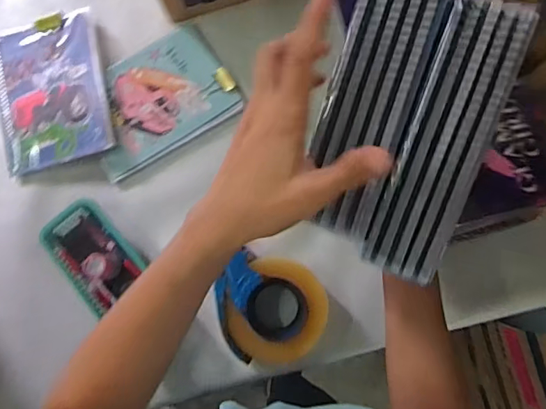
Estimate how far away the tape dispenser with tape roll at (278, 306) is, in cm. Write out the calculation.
Edge pixels: (247, 249), (247, 364)
Real size ~ 14.8 cm
Size in the image = 364 - 249 = 115 px
Focal length ~ 490 px
Depth = focal length * real size / size in the image = 490 * 14.8 / 115 = 63.1 cm
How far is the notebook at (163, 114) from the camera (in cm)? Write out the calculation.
Edge pixels: (101, 164), (236, 85)
Real size ~ 22.2 cm
Size in the image = sqrt((236 - 101)**2 + (164 - 85)**2) = 156 px
Depth = focal length * real size / size in the image = 490 * 22.2 / 156 = 69.7 cm
